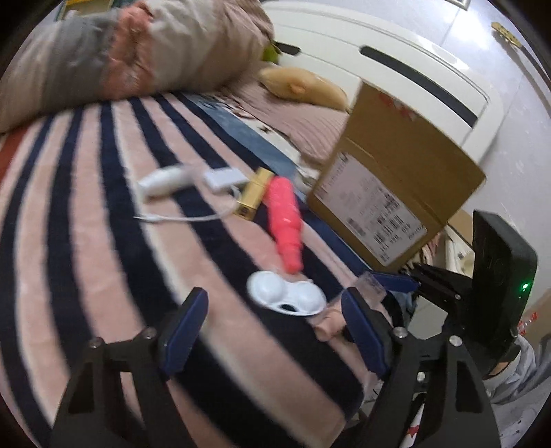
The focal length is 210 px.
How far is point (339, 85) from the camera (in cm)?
67.9
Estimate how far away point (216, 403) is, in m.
0.092
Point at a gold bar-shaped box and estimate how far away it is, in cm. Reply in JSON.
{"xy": [253, 193], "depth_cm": 22.8}
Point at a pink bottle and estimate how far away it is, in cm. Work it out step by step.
Position in the image: (284, 215)
Opposite edges: (269, 229), (301, 221)
Apparent size = √((301 − 269)² + (229 − 221)²) = 33 px
Physical size ≈ 3.3 cm
Depth = focal length × physical size / apparent size = 210 × 3.3 / 33 = 21.0 cm
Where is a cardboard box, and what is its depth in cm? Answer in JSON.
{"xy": [393, 181], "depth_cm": 18.7}
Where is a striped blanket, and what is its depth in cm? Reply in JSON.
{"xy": [240, 374], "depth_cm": 11.2}
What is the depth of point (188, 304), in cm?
9.7
